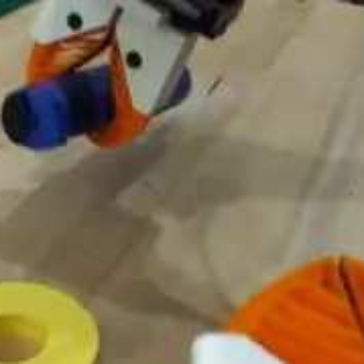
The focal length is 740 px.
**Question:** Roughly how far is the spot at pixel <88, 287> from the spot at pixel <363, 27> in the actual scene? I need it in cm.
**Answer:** About 59.3 centimetres

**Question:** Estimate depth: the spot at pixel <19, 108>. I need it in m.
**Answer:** About 0.423 metres

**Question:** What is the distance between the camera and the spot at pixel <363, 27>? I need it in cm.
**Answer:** About 90.1 centimetres

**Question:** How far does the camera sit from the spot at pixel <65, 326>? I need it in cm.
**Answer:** About 37.9 centimetres

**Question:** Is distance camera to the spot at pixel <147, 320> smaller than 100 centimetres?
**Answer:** Yep

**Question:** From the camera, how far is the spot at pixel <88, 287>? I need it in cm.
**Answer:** About 43.2 centimetres

